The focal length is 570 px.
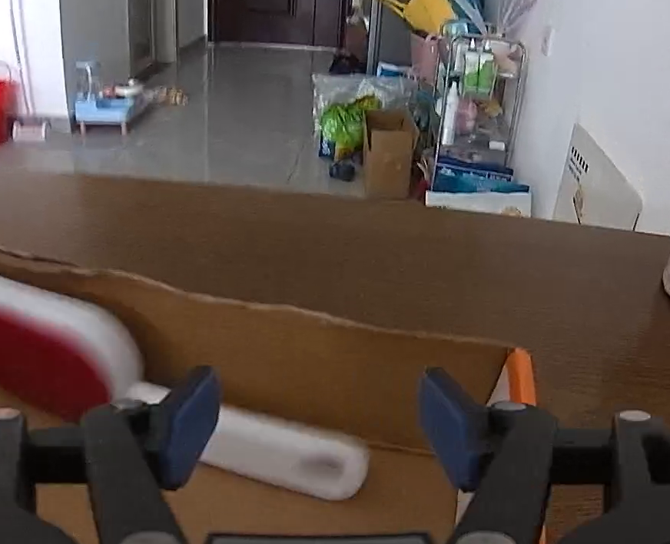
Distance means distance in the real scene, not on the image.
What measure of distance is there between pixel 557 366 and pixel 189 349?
19.8 cm

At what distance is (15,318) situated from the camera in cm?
22.4

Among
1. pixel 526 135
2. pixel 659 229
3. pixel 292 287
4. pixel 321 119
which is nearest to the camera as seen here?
pixel 292 287

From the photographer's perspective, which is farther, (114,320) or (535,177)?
(535,177)

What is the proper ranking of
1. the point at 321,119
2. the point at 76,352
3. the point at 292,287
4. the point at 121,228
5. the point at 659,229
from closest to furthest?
1. the point at 76,352
2. the point at 292,287
3. the point at 121,228
4. the point at 659,229
5. the point at 321,119

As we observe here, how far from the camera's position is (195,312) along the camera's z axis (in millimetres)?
234

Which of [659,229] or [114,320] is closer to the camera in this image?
[114,320]

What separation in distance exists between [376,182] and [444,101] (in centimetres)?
44.2

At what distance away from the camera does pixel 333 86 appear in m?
2.54

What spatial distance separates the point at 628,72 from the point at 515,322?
0.91 metres

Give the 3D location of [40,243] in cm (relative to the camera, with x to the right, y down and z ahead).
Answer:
(-21.1, -1.8, 37.2)

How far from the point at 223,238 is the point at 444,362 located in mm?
219

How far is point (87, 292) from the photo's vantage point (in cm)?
24.2

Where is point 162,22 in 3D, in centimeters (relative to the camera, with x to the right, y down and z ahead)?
(-117.6, -169.4, 352.0)

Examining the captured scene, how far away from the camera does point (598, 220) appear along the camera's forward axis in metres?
1.06

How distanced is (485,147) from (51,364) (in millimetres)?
1804

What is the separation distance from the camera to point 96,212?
0.41 metres

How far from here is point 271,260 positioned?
0.38m

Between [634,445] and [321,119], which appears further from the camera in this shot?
[321,119]

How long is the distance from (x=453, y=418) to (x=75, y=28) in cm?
292.0

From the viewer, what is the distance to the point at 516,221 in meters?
0.45

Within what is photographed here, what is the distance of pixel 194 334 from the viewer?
240mm

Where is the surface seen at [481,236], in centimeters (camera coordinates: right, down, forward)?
(11.0, -2.6, 42.1)
